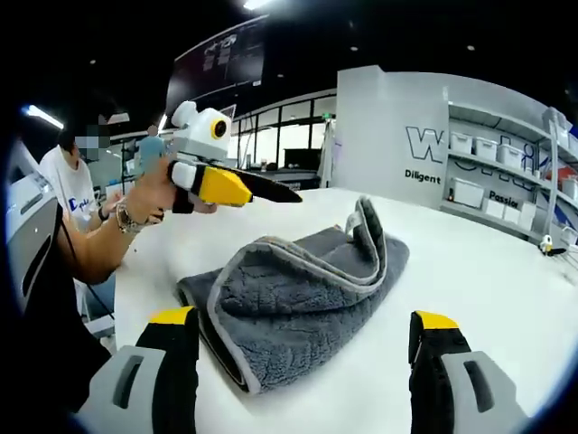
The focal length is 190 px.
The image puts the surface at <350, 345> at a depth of 15.6 cm.
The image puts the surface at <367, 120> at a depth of 243.0 cm.
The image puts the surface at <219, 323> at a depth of 13.3 cm.
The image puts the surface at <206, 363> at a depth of 12.2 cm.
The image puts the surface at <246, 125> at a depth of 503.9 cm.
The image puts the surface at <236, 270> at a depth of 17.3 cm.
